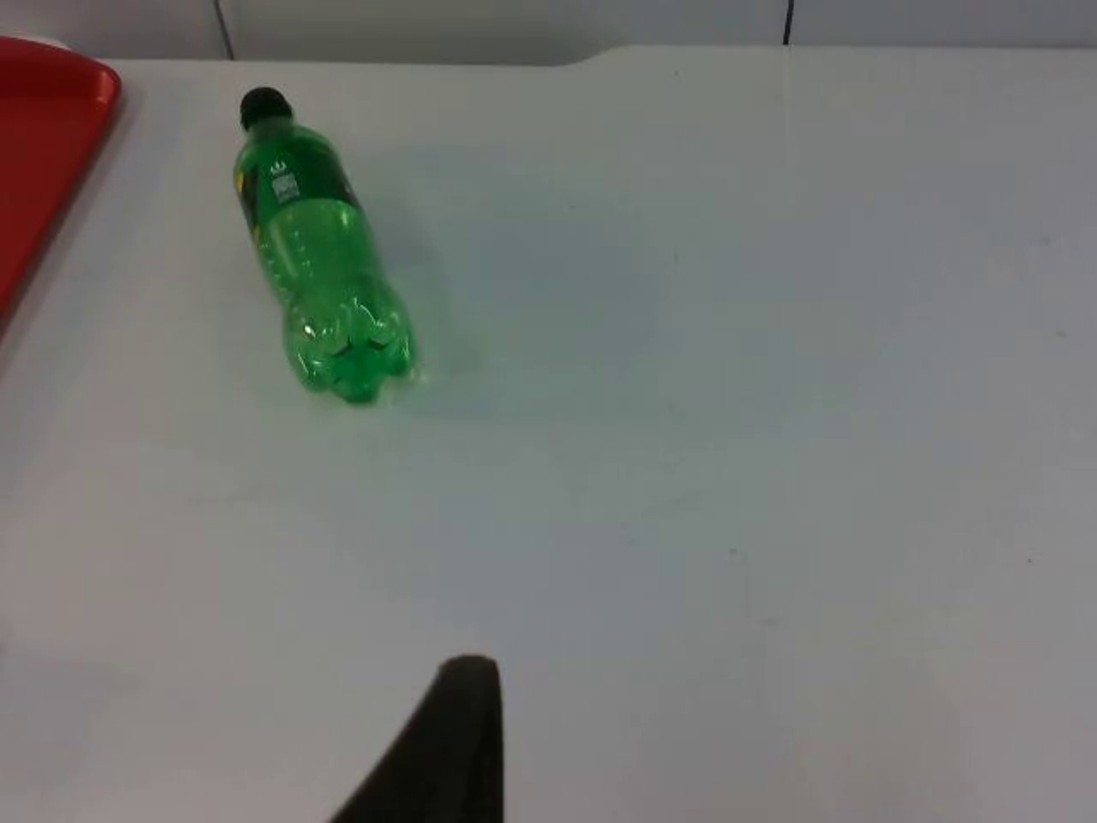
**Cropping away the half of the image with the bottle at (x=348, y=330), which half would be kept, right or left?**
right

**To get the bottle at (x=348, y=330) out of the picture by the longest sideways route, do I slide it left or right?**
right

